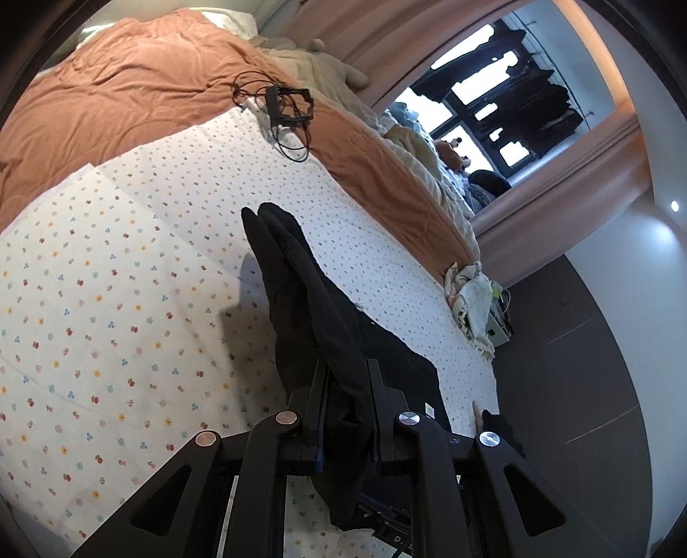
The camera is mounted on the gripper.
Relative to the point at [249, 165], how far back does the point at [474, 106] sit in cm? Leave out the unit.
126.0
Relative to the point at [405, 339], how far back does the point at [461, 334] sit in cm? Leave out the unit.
26.1
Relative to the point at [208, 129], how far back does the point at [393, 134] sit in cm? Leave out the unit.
58.3
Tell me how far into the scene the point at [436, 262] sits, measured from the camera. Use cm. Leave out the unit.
97.7
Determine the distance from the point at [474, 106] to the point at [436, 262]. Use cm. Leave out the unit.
198.7
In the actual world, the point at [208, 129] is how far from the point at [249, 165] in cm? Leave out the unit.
14.3
